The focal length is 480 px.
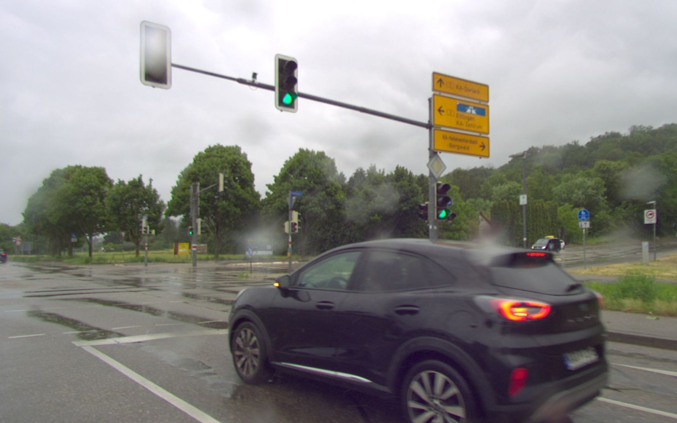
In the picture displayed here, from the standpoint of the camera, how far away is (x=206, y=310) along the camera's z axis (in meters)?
12.0

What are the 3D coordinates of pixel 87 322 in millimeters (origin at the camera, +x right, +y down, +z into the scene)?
(-4886, 2131, 9813)

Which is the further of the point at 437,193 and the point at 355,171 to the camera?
the point at 355,171

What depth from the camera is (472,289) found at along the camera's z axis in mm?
3335

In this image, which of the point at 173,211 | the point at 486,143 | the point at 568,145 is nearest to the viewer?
the point at 486,143

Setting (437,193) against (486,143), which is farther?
(437,193)

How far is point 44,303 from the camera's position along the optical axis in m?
13.6

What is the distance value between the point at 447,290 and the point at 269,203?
50156 millimetres

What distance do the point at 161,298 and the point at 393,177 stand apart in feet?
141

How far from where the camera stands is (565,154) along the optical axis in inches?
941

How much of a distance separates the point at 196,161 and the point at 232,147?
4.57 metres

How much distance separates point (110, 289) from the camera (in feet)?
60.6

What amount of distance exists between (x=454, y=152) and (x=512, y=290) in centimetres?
1252

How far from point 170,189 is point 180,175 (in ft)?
5.97

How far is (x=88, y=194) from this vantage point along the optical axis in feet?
193

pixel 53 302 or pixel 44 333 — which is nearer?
pixel 44 333

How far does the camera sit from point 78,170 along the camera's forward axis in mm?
69282

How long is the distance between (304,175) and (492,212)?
34.7m

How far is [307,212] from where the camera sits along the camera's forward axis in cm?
4881

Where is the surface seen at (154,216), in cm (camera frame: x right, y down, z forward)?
(-2028, 61, 5562)

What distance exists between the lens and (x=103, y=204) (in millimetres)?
59694

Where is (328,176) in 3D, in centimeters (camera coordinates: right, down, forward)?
(-89, -357, 5077)

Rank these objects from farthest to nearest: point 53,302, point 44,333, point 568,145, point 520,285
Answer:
point 568,145, point 53,302, point 44,333, point 520,285
